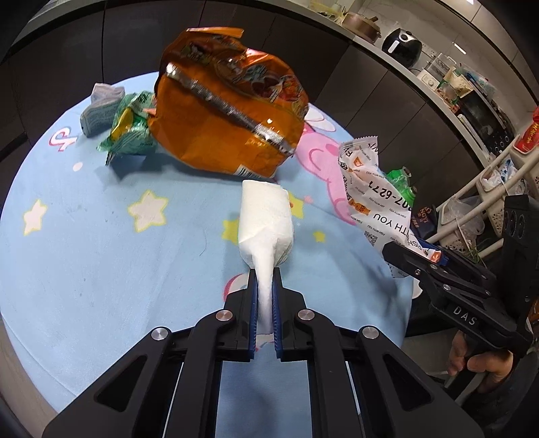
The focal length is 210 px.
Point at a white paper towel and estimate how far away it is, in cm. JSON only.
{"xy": [264, 228], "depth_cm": 13.0}
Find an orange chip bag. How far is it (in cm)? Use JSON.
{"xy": [231, 110], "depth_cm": 16.2}
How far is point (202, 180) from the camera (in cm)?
18.7
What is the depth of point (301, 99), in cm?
17.1
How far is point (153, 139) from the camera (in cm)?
15.1
